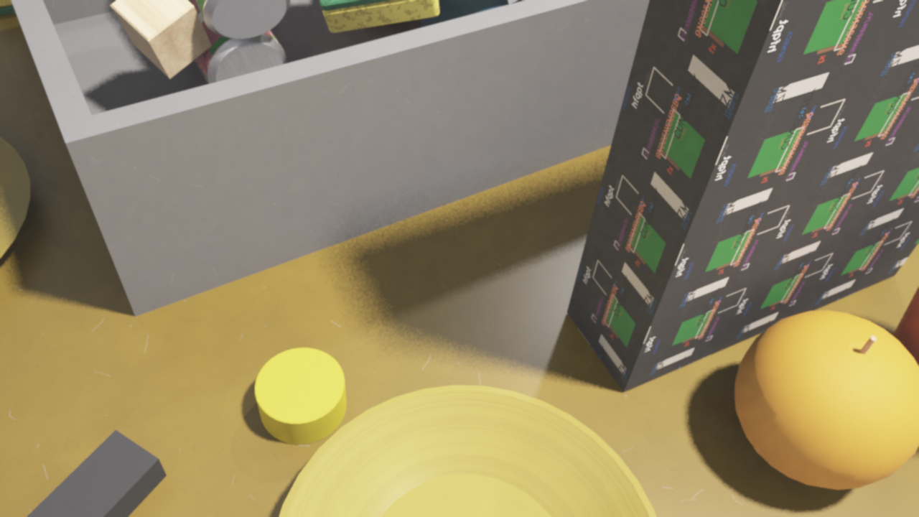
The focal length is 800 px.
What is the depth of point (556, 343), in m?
0.430
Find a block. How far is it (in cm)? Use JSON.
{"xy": [164, 31], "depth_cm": 46.3}
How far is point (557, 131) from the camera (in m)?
0.500
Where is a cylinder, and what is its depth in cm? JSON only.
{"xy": [301, 396], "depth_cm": 37.6}
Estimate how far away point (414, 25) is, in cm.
61.4
